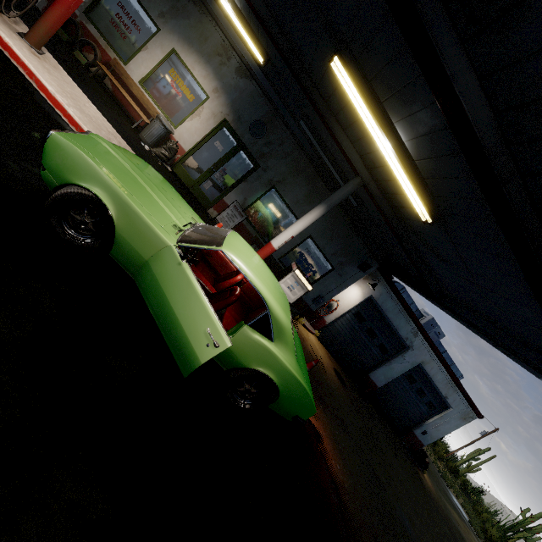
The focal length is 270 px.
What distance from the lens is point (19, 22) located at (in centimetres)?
566

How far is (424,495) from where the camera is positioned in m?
11.9

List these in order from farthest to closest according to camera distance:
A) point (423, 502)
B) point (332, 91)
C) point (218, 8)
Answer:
point (423, 502) → point (218, 8) → point (332, 91)

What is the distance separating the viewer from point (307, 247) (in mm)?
10609

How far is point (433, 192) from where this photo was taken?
13.9 ft

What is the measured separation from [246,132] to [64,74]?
498 centimetres

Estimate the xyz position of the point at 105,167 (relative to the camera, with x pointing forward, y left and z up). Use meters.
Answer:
(3.12, 1.91, 1.20)

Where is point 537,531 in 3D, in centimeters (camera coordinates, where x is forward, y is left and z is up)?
(2833, -2784, -2722)

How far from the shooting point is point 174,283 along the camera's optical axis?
3105 millimetres

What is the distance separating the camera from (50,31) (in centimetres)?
540

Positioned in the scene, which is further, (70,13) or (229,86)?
(229,86)

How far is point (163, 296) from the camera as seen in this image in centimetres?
311

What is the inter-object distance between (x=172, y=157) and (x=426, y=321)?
13647 mm

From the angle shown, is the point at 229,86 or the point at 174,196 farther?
the point at 229,86

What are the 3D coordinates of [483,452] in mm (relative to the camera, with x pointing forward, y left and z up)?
(42188, -33025, -28279)

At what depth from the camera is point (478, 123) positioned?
246cm

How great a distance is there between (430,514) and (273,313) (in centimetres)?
1303

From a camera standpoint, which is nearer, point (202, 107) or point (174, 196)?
point (174, 196)

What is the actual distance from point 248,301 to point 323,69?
4.40m

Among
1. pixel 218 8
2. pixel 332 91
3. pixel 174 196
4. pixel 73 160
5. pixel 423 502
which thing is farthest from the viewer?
pixel 423 502

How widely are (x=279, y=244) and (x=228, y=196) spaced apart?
4347 mm

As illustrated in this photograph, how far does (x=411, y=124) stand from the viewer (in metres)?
3.61

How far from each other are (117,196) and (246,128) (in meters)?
7.49
